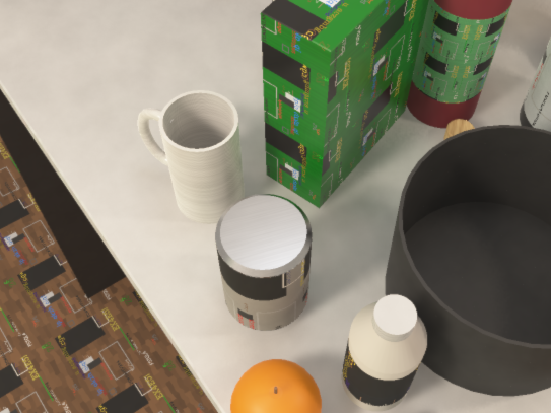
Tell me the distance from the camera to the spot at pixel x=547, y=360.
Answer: about 0.520 m
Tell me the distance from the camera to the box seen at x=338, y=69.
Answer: about 0.548 m
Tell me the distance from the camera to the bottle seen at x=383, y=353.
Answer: about 0.509 m
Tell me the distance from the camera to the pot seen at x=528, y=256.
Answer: about 0.662 m
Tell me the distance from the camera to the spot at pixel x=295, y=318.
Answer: about 0.629 m
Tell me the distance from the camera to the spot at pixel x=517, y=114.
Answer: about 0.758 m
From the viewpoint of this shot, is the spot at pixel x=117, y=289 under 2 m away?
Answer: yes
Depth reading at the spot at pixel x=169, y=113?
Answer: about 0.627 m
